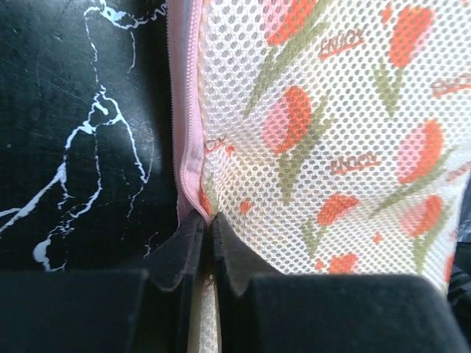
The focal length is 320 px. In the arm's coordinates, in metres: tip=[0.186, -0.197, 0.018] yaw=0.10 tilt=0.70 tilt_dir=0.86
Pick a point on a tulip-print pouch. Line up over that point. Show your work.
Tulip-print pouch: at (342, 95)
Spot straight below the gripper: (201, 212)
Error right in the picture: about 0.052 m
Error up in the picture: about 0.056 m
Picture right, in the arm's axes = (cos(yaw), sin(yaw)) = (cos(0.10), sin(0.10)) = (0.995, 0.100)
Picture up, in the arm's axes = (-sin(yaw), cos(yaw)) = (-0.100, 0.995)
Move = error right * picture right + error up * picture up = 0.052 * (0.995, 0.100) + 0.056 * (-0.100, 0.995) = (0.046, 0.061) m
Goal = tip + move = (0.186, -0.197) + (0.046, 0.061) = (0.232, -0.136) m
Distance to move = sqrt(0.046^2 + 0.061^2) = 0.076 m
Lined up before the move (within 0.02 m)? 0.076 >= 0.02, so no
